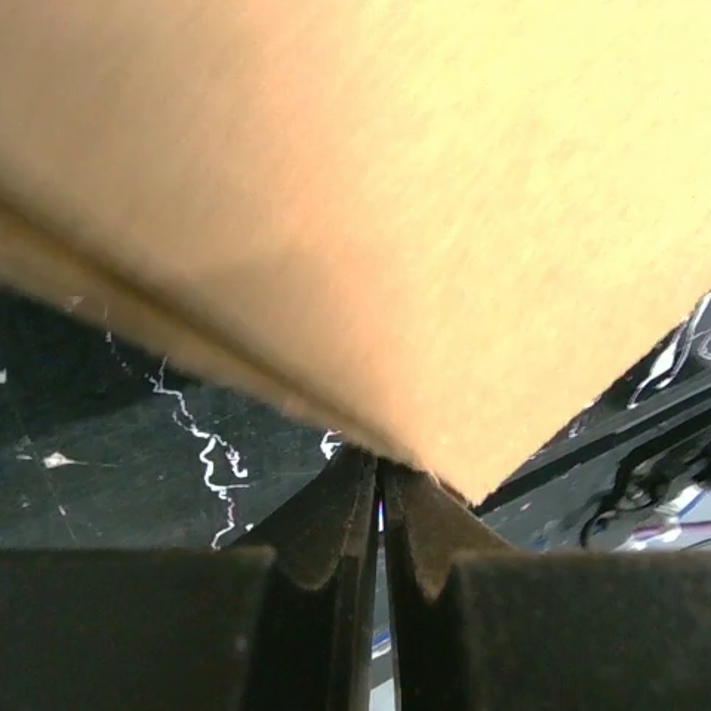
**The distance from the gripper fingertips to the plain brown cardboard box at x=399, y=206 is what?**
2.9 inches

